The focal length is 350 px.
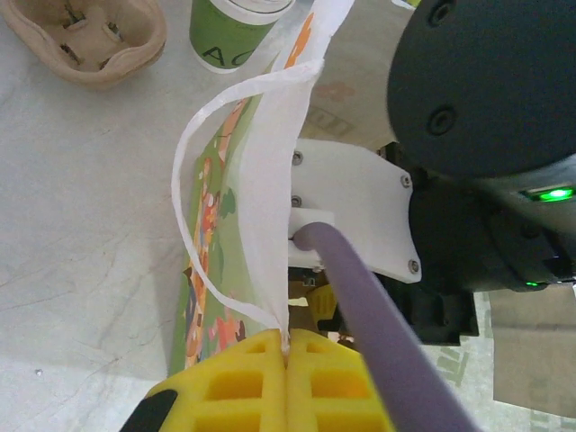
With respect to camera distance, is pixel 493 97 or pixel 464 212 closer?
pixel 493 97

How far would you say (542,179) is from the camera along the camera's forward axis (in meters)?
0.060

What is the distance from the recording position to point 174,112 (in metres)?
0.350

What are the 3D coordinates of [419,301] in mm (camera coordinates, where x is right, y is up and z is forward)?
(61, -37, 157)

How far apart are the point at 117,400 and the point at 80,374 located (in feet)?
0.120

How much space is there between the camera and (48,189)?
0.962 feet

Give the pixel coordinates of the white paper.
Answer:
[270, 198]

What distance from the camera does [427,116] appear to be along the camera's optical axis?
0.074 m

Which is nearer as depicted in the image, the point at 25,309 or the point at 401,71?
the point at 401,71

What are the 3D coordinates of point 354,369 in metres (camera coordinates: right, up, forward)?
(0.014, -0.030, 0.070)

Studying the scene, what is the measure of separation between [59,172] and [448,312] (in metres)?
0.311

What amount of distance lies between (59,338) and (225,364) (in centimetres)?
27.3

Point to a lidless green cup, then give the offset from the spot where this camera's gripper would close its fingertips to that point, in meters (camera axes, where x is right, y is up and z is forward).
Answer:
(231, 31), offset (-0.045, 0.195, 0.211)

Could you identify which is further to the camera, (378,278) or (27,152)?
(27,152)

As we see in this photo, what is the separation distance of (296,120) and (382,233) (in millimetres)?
67

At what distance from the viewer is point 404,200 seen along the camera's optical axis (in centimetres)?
15.8

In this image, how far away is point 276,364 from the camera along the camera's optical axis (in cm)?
7.2

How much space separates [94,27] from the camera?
31.7cm

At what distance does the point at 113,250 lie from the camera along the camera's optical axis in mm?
306
